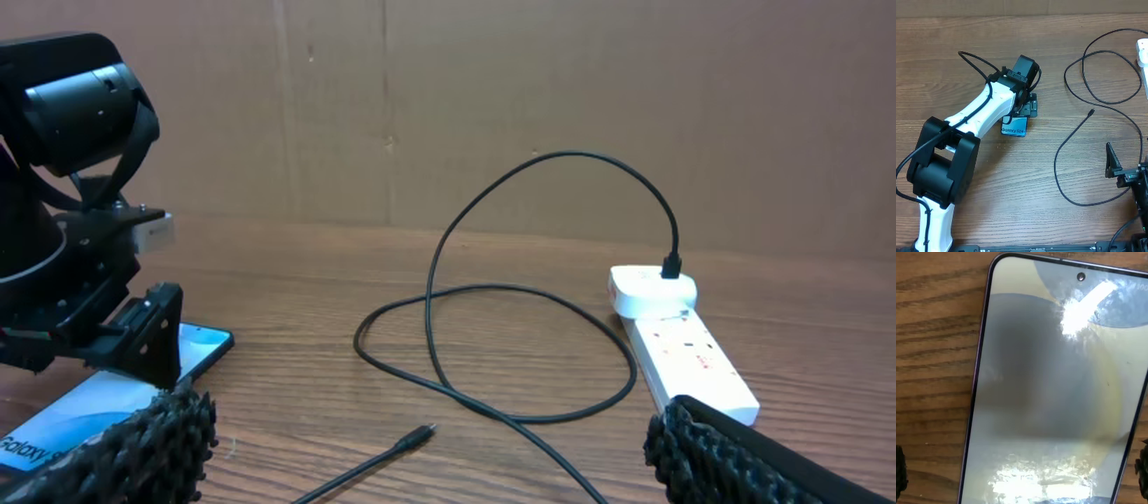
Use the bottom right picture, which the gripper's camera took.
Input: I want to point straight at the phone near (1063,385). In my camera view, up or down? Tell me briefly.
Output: Should be up.
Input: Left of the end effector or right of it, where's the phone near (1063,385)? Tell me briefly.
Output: Hmm, right.
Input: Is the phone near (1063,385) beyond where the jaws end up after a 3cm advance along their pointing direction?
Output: Nope.
